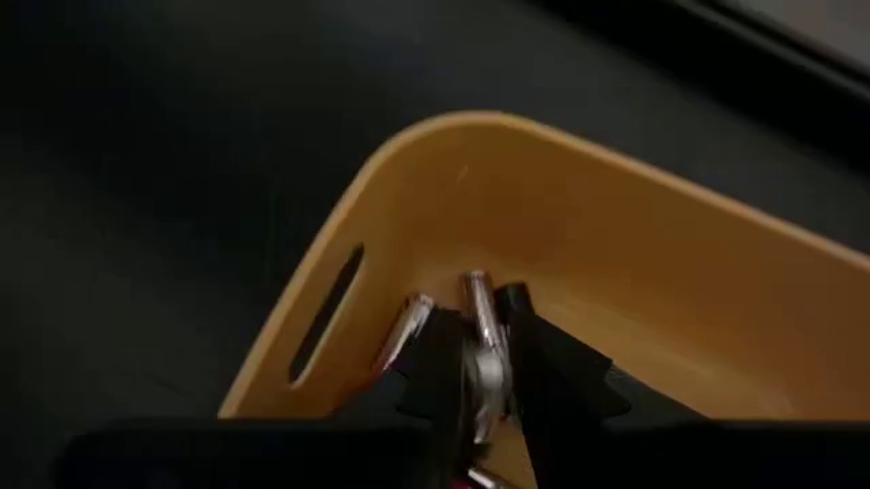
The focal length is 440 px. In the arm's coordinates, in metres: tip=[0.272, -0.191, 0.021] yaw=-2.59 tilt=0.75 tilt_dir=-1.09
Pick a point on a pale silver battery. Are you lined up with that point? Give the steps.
Pale silver battery: pixel (481, 338)
Where the gripper would land, going straight down: (475, 330)
Error right in the picture ≈ 0.002 m
Error up in the picture ≈ -0.002 m
Picture right, in the arm's axes = (cos(yaw), sin(yaw)) = (cos(-2.59), sin(-2.59)) = (-0.852, -0.524)
Picture up, in the arm's axes = (-sin(yaw), cos(yaw)) = (0.524, -0.852)
Move = error right · picture right + error up · picture up = 0.002 · (-0.852, -0.524) + (-0.002) · (0.524, -0.852) = (-0.003, 0.001) m
New position = tip + move = (0.272, -0.191) + (-0.003, 0.001) = (0.269, -0.190) m
Distance to move = √((-0.003)² + 0.001²) = 0.003 m
Lined up (within 0.02 m)? 0.003 < 0.02, so yes
